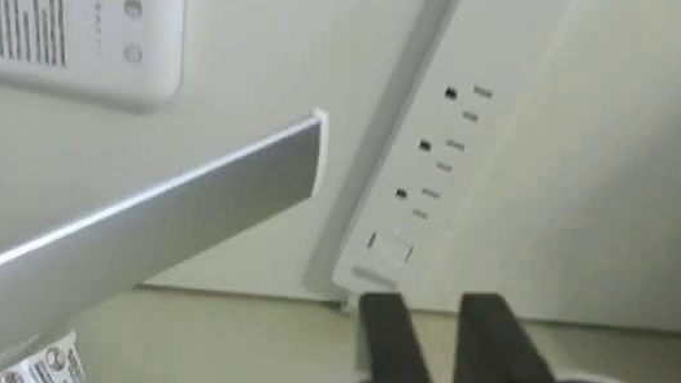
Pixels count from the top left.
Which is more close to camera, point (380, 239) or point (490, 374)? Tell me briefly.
point (490, 374)
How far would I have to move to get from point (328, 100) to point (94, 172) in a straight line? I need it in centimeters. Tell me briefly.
14.2 centimetres or so.
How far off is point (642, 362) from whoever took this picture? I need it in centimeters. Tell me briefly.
The depth is 50.7 centimetres.
